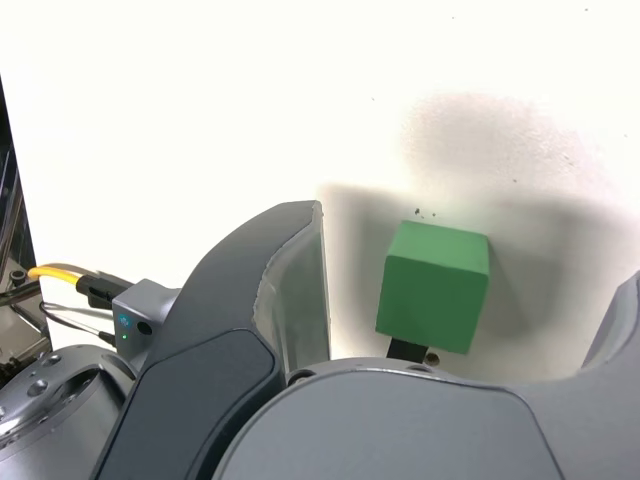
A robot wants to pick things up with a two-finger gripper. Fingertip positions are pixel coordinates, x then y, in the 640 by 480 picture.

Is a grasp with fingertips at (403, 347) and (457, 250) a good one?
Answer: No

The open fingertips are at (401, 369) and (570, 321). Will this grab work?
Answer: No

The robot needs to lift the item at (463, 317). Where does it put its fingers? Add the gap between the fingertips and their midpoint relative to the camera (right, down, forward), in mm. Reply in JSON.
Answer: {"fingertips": [[369, 259], [504, 285]], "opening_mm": 61, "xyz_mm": [54, 14, 180]}

